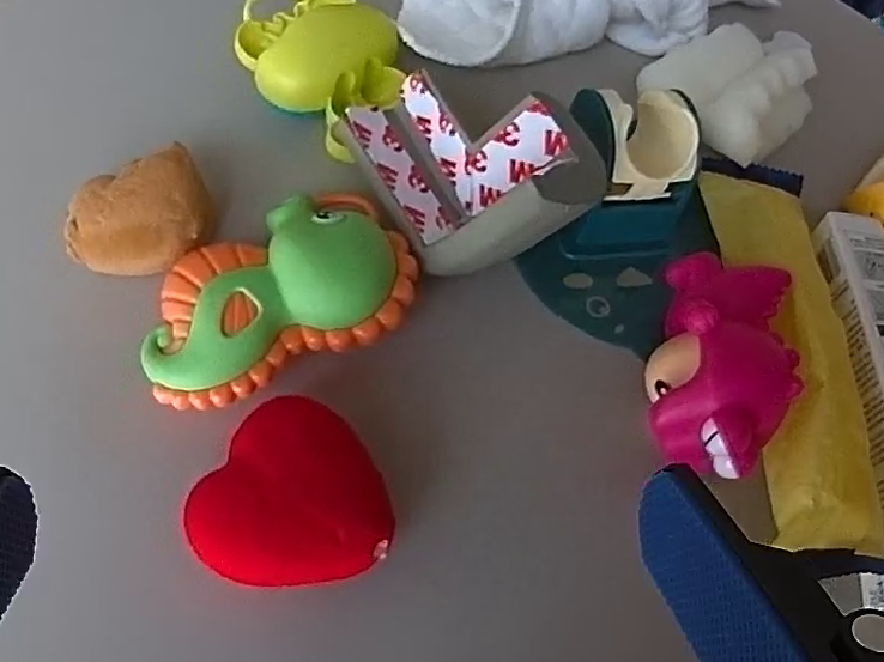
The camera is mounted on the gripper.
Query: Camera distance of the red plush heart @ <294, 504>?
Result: around 6.4 inches
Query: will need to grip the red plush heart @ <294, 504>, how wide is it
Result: around 1.7 inches
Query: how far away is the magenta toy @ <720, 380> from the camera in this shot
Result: around 6.4 inches
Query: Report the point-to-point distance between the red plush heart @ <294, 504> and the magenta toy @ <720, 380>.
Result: around 4.2 inches
